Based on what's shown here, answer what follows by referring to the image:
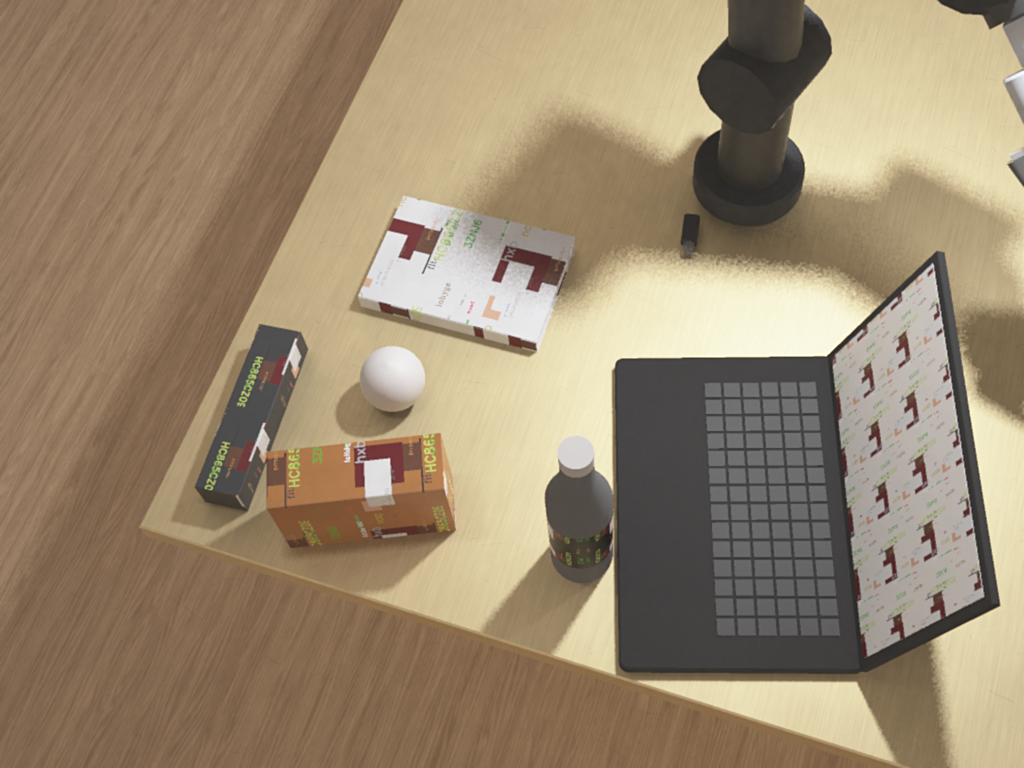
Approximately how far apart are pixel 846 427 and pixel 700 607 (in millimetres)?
230

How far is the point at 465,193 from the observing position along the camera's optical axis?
4.785ft

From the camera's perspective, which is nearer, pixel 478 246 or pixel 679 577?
pixel 679 577

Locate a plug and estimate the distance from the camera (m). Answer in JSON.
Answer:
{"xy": [690, 234], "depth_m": 1.397}

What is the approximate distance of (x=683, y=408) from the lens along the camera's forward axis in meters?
1.298

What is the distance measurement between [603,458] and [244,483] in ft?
1.170

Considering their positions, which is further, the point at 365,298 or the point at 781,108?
the point at 365,298

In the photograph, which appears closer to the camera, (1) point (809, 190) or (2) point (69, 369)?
(1) point (809, 190)

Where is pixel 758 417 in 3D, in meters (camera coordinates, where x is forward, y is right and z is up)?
(1.287, 0.246, -0.033)

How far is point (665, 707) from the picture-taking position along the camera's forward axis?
1.906m

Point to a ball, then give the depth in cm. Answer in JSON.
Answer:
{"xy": [392, 378], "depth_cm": 128.0}

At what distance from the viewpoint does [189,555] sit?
2.073 metres

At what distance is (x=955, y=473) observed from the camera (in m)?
1.065

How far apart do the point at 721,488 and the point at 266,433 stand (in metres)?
0.457

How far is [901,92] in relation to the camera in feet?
4.867

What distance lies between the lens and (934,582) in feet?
3.510

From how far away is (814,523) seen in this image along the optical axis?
1.230 meters

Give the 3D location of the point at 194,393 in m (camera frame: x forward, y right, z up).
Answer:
(2.214, -0.546, -0.016)

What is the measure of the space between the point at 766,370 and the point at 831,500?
15.3 cm
